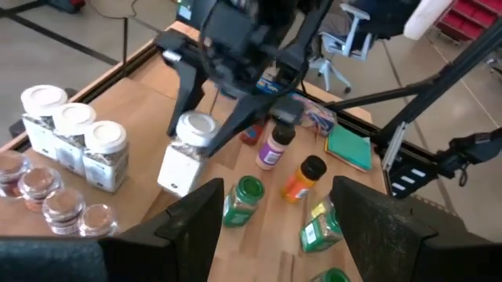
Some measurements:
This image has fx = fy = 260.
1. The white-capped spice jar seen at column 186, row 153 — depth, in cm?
Maybe 27.3 cm.
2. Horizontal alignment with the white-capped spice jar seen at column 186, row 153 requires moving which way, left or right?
For the white-capped spice jar seen at column 186, row 153, it's left.
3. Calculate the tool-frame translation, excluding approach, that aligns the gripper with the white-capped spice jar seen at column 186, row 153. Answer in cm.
The alignment correction needed for the white-capped spice jar seen at column 186, row 153 in the gripper's frame is 8.2 cm left and 4.8 cm down.
